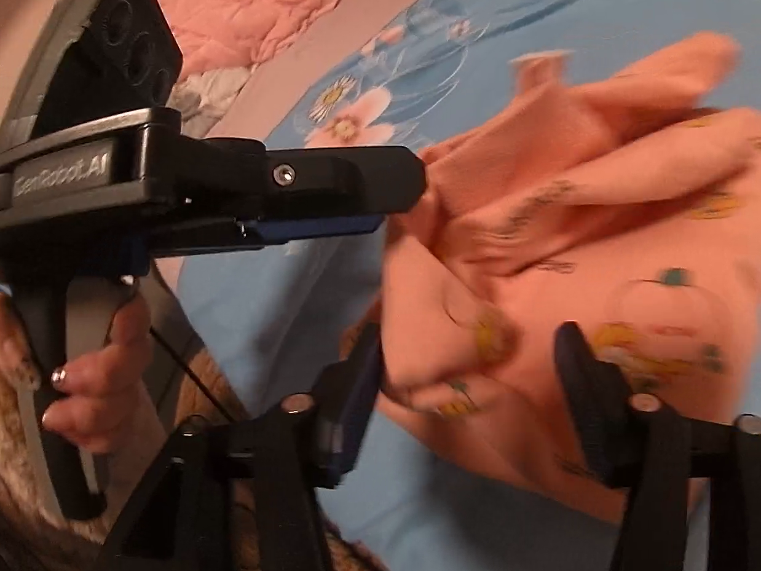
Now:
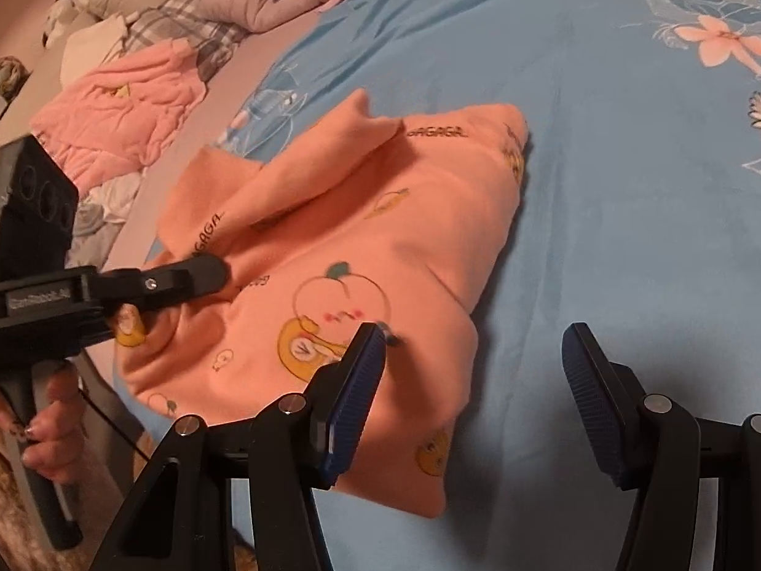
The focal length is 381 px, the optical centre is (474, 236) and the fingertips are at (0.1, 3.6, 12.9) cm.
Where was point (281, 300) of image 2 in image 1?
[593, 296]
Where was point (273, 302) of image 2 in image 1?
[582, 297]
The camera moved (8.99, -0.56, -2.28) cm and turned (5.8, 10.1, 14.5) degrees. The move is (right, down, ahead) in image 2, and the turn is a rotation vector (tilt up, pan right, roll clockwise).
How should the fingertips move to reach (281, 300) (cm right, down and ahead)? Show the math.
In image 1: (593, 296)
Lens distortion: too large to triangulate
Estimated depth ≈ 13.4 cm
Right of the camera ≈ -7.5 cm
Down from the camera ≈ 2.5 cm
Offset = (right, down, depth) − fingertips = (-7.5, 2.5, 13.4) − (0.1, 3.6, 12.9) = (-7.6, -1.1, 0.5) cm
Between the fingers? no
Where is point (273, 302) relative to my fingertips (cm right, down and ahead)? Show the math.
In image 1: (582, 297)
Lens distortion: too large to triangulate
Estimated depth ≈ 13.3 cm
Right of the camera ≈ -7.9 cm
Down from the camera ≈ 2.6 cm
Offset = (right, down, depth) − fingertips = (-7.9, 2.6, 13.3) − (0.1, 3.6, 12.9) = (-8.0, -1.0, 0.4) cm
Between the fingers? no
